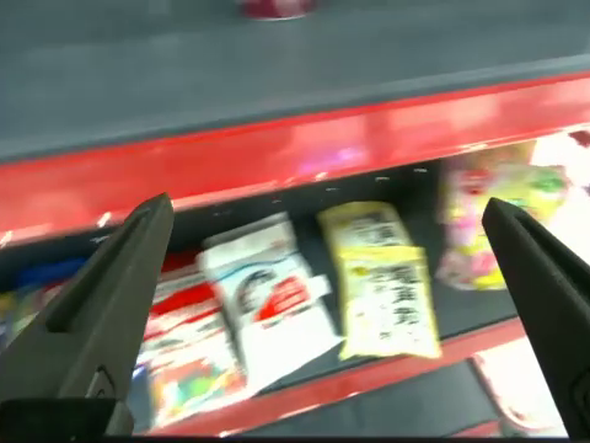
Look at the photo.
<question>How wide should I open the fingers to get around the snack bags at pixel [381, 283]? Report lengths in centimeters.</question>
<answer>My estimate is 13.1 cm.</answer>
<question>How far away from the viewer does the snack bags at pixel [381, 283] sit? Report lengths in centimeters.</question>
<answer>Roughly 61.3 cm.</answer>
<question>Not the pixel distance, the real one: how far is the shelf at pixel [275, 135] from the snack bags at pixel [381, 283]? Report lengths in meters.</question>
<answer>About 0.430 m apart.</answer>
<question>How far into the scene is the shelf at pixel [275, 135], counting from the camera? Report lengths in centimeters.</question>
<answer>The shelf at pixel [275, 135] sits about 22.7 cm away.</answer>
